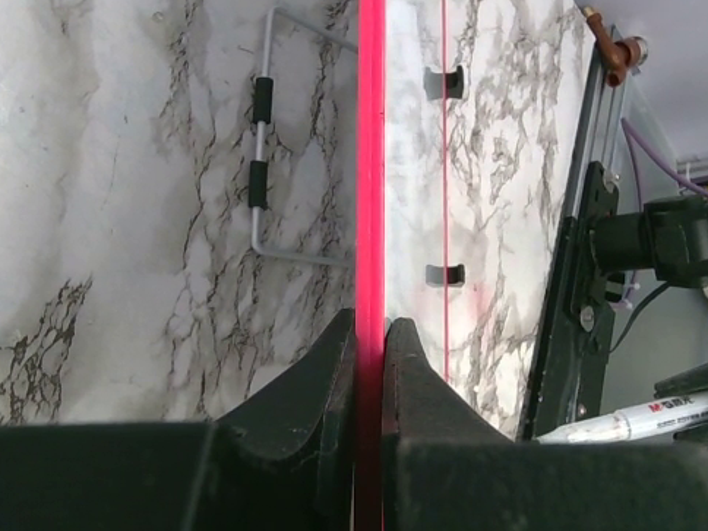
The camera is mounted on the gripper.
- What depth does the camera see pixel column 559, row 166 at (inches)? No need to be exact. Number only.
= 24
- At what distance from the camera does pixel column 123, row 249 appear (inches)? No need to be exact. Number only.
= 11
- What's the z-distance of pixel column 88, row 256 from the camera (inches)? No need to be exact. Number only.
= 11
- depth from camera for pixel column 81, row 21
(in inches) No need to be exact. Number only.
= 11
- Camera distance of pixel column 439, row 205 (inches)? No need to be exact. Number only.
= 18
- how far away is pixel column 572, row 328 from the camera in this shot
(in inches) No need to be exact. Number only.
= 23
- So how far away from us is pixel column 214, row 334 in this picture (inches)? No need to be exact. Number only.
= 12
